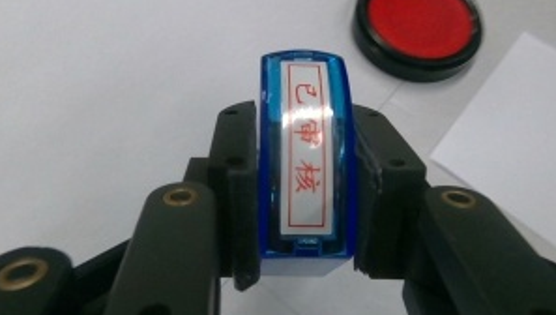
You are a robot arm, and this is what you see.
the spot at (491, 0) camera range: 24.6 centimetres
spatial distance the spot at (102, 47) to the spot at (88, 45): 0.7 centimetres
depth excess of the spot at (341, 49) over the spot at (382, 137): 12.4 centimetres
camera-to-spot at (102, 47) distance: 21.5 centimetres
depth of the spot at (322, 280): 16.9 centimetres
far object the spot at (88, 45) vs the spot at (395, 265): the spot at (88, 45)
